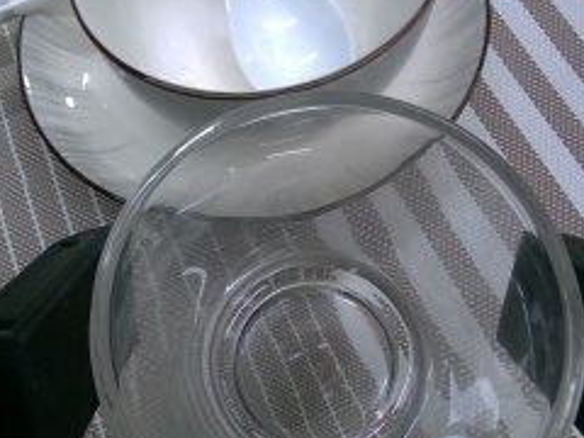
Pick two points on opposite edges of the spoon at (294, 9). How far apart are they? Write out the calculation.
Actual size ≈ 3.9 cm
Opposite edges: (230, 22), (333, 2)
Apparent size = √((333 − 230)² + (22 − 2)²) = 105 px
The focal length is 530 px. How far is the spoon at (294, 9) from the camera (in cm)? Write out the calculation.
Depth = focal length × actual size ÷ apparent size = 530 × 3.9 ÷ 105 = 19.7 cm
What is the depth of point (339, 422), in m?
0.147
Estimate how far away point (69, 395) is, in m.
0.078
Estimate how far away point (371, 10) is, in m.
0.189
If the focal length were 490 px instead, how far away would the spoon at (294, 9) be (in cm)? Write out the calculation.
Depth = focal length × actual size ÷ apparent size = 490 × 3.9 ÷ 105 = 18.2 cm
